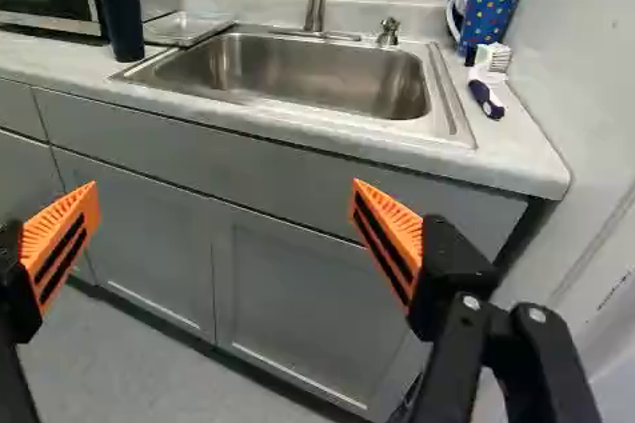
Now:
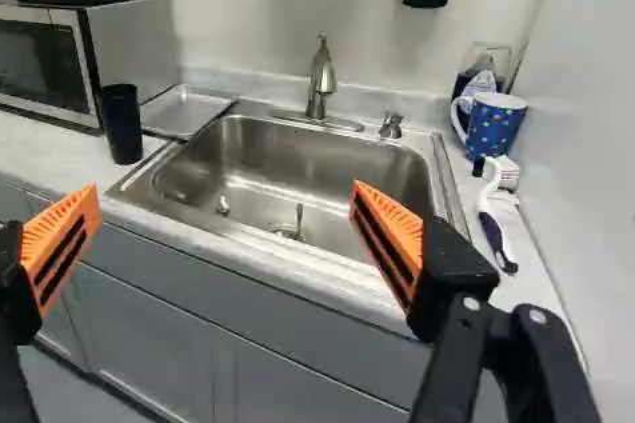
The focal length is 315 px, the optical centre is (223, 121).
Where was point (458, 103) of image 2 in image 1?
[454, 3]
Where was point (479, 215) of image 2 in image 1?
[469, 85]
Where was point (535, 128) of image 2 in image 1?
[529, 14]
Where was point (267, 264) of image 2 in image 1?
[265, 118]
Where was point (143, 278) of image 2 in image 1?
[147, 159]
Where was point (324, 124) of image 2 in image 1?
[323, 36]
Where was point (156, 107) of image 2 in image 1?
[157, 27]
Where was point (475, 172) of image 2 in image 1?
[467, 64]
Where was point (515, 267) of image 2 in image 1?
[501, 111]
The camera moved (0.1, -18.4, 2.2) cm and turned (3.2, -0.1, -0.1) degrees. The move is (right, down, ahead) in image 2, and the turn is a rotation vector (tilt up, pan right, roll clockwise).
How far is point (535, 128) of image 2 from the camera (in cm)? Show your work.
Match in image 1: (529, 14)
Lens distortion: too large to triangulate
Estimated depth ≈ 53.7 cm
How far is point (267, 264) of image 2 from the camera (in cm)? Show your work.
Match in image 1: (265, 118)
Lens distortion: small
With the camera's turn undone = (265, 118) rotated by (-3.2, 0.1, 0.1) degrees = (266, 136)
Shift in y = 136 - 264 = -128 px
Pixels from centre = 136 - 121 = 15 px
Depth = (focal length × move down - pixels from centre × move ahead) / shift = (315 × (-18.4) - 15 × 2.2) / (-128) = (-5796 - 33) / (-128) = -5829 / (-128) = 45.5 cm
